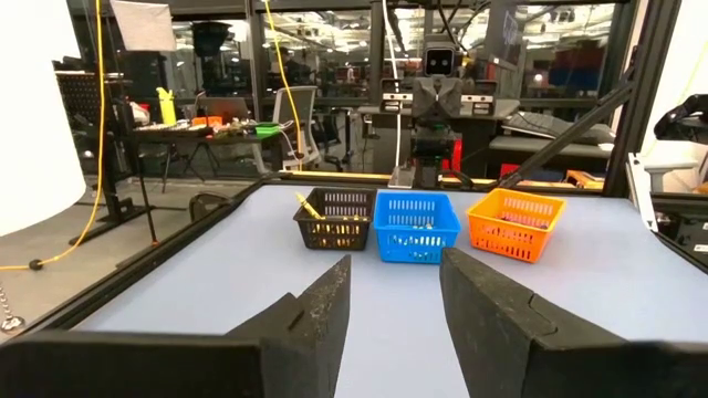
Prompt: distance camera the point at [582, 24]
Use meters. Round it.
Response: 3.17 meters

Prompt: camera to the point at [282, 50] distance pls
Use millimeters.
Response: 3437 millimeters

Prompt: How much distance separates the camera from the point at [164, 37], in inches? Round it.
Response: 117 inches

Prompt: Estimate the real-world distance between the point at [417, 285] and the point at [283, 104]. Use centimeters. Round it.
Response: 238 centimeters

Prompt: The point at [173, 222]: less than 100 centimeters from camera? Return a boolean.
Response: False

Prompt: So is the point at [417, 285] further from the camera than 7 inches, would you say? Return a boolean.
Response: True

